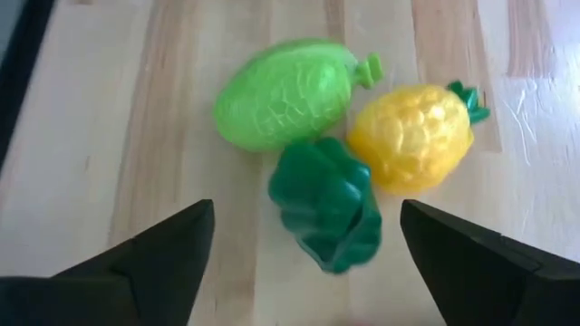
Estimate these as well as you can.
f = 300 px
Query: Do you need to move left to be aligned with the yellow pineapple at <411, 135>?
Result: no
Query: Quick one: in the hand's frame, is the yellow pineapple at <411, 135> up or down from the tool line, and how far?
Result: up by 2.4cm
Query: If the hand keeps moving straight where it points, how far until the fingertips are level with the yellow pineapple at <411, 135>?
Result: 2.0cm
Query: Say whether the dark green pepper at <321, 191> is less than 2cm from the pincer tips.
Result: yes
